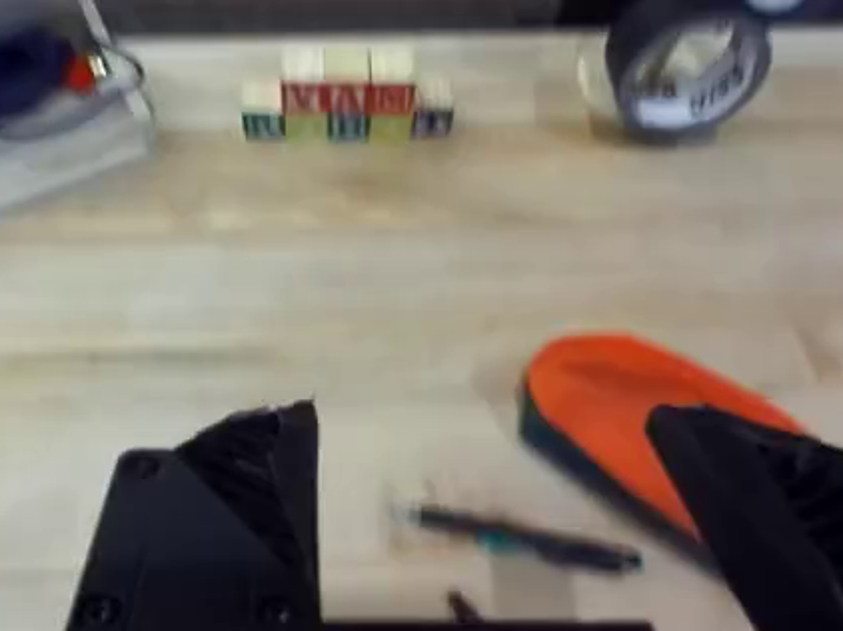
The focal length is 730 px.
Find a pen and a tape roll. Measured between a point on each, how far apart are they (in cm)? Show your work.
Pen: at (572, 550), depth: about 41.1 cm
Tape roll: at (674, 88), depth: about 53.1 cm
Offset across the image: about 32.8 cm
Depth offset = 53.1 - 41.1 = 12.0 cm
Straight-line distance = sqrt(offset across the image^2 + depth offset^2) = sqrt(32.8^2 + 12.0^2) = 34.9 cm
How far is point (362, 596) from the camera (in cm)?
40.7
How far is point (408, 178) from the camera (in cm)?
52.1
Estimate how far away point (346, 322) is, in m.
0.474
